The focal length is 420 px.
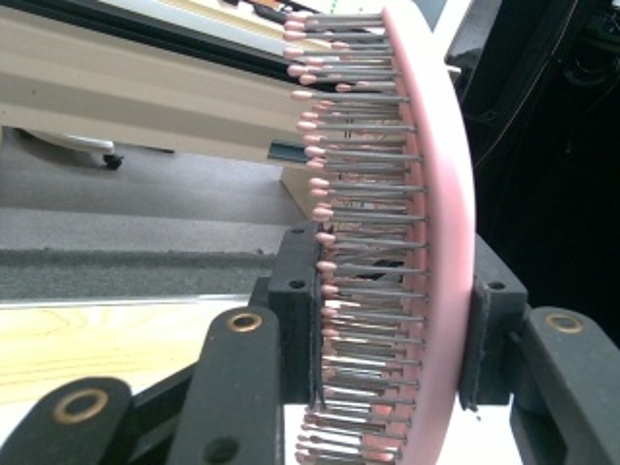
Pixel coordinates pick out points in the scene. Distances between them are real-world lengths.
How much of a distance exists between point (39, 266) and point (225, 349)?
134.7 cm

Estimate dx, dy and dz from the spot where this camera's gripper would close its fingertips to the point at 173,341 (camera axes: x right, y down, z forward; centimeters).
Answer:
(-12.1, 7.8, 21.5)

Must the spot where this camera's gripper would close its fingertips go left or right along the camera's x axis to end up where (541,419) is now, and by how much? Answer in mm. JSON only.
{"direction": "right", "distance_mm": 23}

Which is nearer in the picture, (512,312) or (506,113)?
(512,312)

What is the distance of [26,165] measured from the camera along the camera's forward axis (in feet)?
5.016

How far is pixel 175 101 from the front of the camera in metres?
1.208

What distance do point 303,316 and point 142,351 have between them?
0.268 metres

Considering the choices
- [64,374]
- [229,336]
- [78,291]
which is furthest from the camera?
[78,291]

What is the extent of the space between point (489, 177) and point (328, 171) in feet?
4.548

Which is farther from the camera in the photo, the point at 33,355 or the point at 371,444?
the point at 33,355

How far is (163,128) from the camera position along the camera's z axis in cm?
124.8

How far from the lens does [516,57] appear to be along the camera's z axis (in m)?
1.221

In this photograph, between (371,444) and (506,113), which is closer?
(371,444)

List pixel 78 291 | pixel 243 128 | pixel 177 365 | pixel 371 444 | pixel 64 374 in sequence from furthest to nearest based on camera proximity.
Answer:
pixel 243 128, pixel 78 291, pixel 177 365, pixel 64 374, pixel 371 444

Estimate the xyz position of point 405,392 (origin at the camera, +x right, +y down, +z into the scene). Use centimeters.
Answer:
(2.0, 3.4, 8.7)

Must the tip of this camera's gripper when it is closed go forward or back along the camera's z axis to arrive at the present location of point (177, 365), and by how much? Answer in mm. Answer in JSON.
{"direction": "forward", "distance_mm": 191}

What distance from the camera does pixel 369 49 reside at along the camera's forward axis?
8.8 centimetres

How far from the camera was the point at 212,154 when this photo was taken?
1.349 meters

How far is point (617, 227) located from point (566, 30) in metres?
0.580

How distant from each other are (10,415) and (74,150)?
1.715m

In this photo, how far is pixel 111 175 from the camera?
1659mm

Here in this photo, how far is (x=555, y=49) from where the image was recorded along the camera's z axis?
1.160 m

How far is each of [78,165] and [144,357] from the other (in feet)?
5.178

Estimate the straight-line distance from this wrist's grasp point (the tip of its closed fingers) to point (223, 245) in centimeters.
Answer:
144.9

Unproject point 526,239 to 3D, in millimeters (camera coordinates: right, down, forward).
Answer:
(759, 24, 1429)

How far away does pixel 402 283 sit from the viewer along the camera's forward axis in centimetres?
8.8

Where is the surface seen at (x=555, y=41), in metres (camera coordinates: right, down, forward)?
(0.699, -0.544, 1.150)
